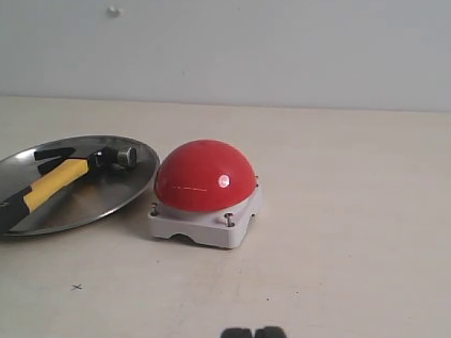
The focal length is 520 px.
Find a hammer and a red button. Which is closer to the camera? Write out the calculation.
Hammer: pixel (70, 163), depth: about 50.5 cm
Red button: pixel (205, 176), depth: about 43.5 cm
Comparison: 43.5 < 50.5
Closer: red button
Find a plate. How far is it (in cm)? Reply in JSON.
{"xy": [98, 193], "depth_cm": 54.7}
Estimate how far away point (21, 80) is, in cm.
83.7
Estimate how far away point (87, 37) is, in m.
0.752
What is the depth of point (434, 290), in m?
0.382
